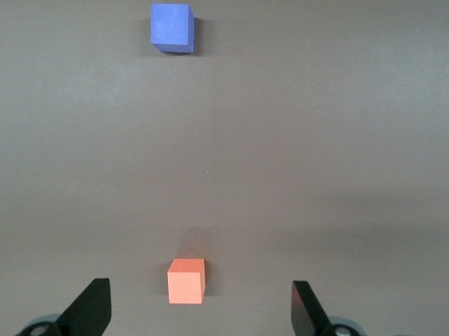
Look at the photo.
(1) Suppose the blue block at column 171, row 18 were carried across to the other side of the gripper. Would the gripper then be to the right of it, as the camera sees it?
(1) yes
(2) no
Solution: 2
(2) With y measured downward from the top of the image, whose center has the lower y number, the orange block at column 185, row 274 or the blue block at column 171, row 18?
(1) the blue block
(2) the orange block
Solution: 1
